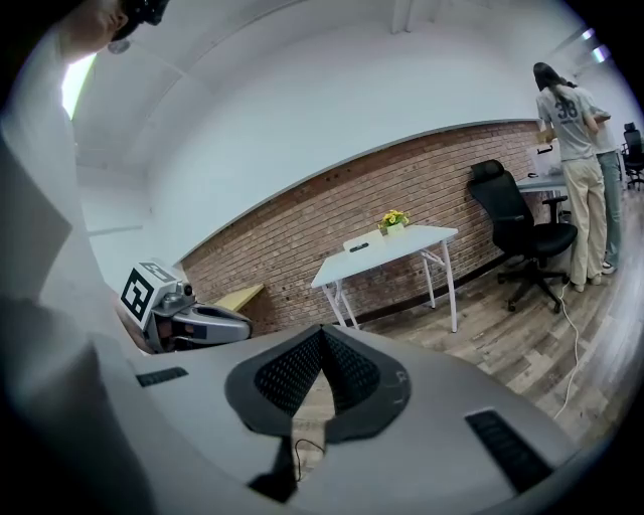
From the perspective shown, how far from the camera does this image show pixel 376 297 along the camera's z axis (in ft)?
4.41

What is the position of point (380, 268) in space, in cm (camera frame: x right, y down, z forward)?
(48.9, 11.1, 128.3)

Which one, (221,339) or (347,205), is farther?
(347,205)

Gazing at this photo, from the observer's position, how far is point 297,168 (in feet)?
3.56

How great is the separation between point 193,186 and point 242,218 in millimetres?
709

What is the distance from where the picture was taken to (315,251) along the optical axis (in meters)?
1.34

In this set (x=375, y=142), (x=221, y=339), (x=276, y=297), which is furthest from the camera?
(x=276, y=297)

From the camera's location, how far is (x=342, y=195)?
120.8 cm

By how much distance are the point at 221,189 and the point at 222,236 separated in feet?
1.67

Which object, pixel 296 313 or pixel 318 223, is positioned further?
pixel 296 313

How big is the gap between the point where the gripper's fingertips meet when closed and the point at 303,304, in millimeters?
1457

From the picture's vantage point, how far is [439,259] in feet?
2.72

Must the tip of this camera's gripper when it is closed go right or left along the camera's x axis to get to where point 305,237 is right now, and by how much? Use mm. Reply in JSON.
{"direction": "left", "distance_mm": 164}

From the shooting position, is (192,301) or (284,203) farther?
(284,203)

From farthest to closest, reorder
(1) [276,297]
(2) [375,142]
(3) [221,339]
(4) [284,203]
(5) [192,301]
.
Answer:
(1) [276,297] > (4) [284,203] > (2) [375,142] > (5) [192,301] > (3) [221,339]

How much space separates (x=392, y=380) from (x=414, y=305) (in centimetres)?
155.3

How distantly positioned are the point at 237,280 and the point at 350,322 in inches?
50.72

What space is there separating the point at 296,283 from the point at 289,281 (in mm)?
73

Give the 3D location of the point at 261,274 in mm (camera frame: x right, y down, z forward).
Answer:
(-649, 192, 1483)

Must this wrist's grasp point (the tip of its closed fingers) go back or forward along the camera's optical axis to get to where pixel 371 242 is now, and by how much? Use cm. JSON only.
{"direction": "forward", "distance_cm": 78.0}

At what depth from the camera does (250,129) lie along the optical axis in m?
1.06

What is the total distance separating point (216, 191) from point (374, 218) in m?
1.49

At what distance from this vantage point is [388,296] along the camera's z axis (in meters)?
1.32

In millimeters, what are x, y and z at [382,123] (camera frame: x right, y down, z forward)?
(445, -1014, 909)

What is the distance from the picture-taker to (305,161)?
1.06 metres

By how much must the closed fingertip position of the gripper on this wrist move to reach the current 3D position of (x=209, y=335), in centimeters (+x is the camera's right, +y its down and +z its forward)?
(-13.8, 4.8, 4.6)

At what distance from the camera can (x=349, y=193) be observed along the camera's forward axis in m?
1.20
